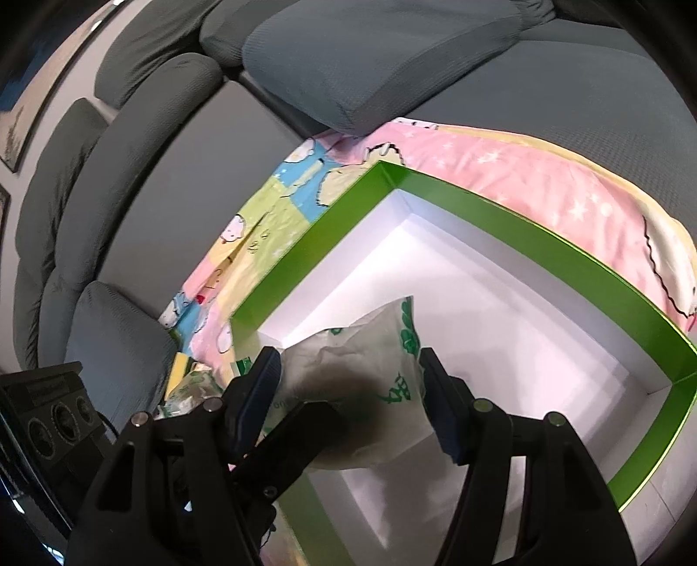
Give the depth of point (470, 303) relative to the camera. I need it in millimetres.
181
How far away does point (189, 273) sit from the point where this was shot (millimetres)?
589
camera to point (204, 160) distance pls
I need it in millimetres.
501
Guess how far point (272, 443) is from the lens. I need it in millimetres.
76
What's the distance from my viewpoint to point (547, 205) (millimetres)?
184
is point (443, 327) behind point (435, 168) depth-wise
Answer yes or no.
No
